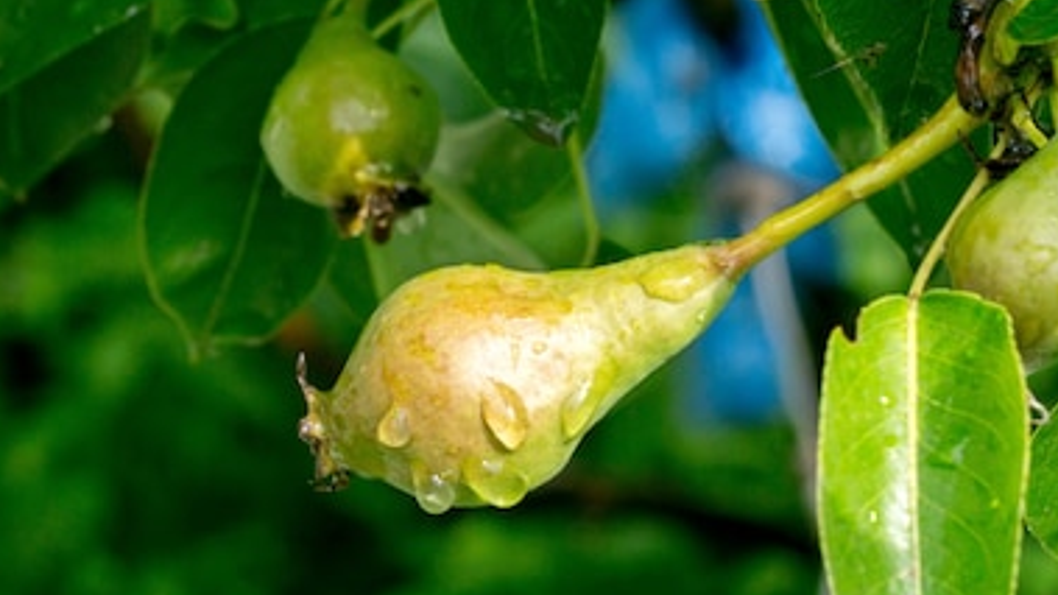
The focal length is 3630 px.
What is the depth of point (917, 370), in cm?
37.5
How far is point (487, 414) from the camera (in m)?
0.381
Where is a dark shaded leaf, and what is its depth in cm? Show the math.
Location: (230, 205)
Edge pixels: (224, 342), (235, 40)
Size in the image = sqrt((235 - 224)^2 + (342 - 40)^2) = 302 px
Real size ≈ 4.3 cm
Distance from the camera = focal length * real size / size in the image = 3630 * 4.3 / 302 = 51.7 cm
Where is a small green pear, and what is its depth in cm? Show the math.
Location: (501, 372)
Edge pixels: (316, 451), (735, 277)
Size in the image = sqrt((735 - 316)^2 + (451 - 277)^2) = 454 px
Real size ≈ 4.8 cm
Distance from the camera = focal length * real size / size in the image = 3630 * 4.8 / 454 = 38.4 cm
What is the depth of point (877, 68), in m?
0.431
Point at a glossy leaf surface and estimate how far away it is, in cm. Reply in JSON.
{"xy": [925, 526], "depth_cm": 36.7}
